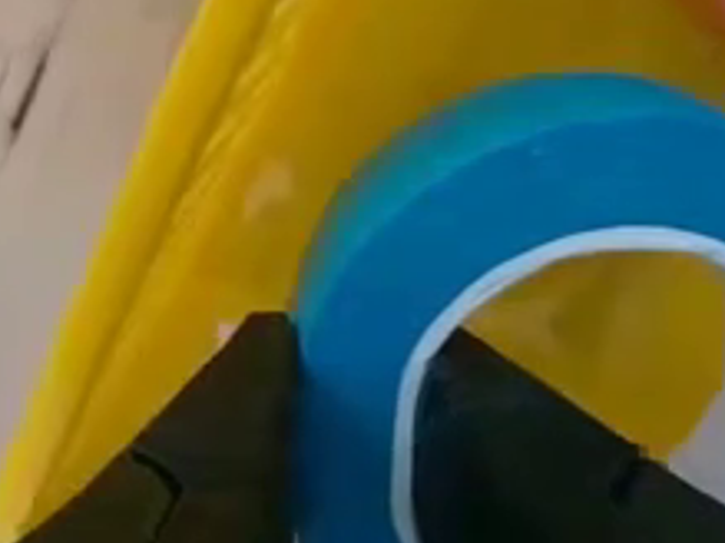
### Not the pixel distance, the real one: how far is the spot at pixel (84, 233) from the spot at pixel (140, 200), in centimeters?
6.4 centimeters.

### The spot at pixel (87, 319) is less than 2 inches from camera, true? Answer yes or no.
No.

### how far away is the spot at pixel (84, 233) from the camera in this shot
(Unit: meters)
0.151 meters.

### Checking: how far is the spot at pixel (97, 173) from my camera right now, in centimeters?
14.7 centimeters.

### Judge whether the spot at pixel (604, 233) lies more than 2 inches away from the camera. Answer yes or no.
Yes.

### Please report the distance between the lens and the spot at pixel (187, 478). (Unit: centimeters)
7.2 centimeters.

